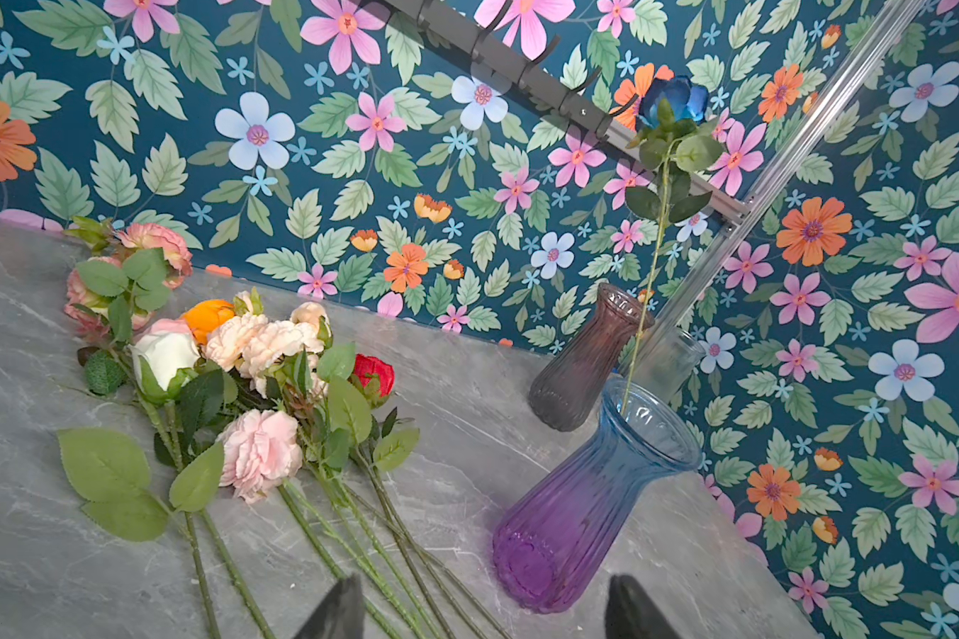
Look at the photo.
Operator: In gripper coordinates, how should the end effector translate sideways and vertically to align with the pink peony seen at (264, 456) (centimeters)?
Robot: 19 cm to the left, then 18 cm down.
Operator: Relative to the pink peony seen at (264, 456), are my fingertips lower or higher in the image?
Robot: Lower.
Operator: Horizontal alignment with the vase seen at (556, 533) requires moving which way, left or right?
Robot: Right.
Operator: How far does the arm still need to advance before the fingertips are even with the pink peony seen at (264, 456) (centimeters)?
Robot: Approximately 26 cm.
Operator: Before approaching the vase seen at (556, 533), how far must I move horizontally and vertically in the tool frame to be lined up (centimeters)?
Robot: 7 cm to the right, then 27 cm down.
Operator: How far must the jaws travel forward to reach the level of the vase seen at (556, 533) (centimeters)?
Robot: Approximately 26 cm.
